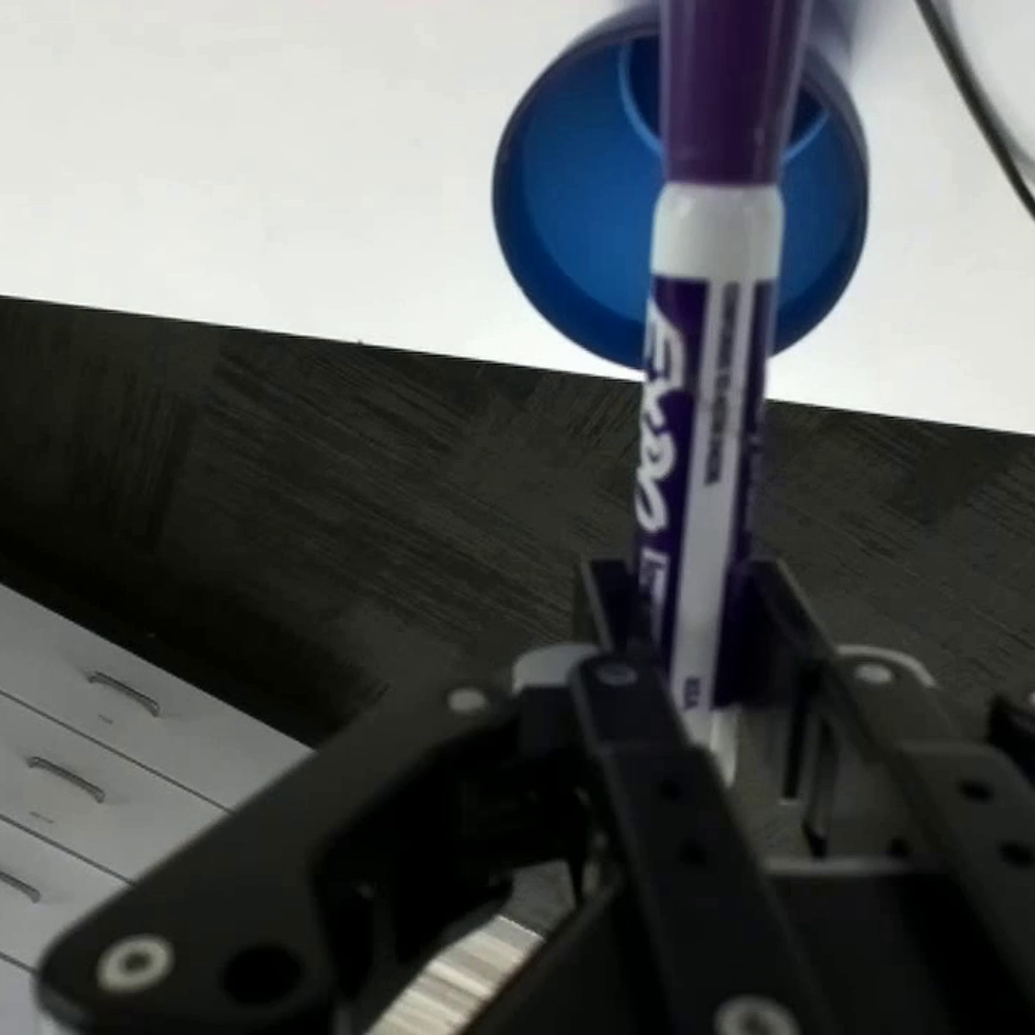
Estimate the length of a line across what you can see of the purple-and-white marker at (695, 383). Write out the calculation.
Physical size ≈ 1.6 cm
Opposite edges: (645, 378), (763, 390)
Apparent size = √((763 - 645)² + (390 - 378)²) = 119 px
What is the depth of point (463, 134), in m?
0.306
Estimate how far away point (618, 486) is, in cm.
118.0
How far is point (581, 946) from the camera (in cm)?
8.7
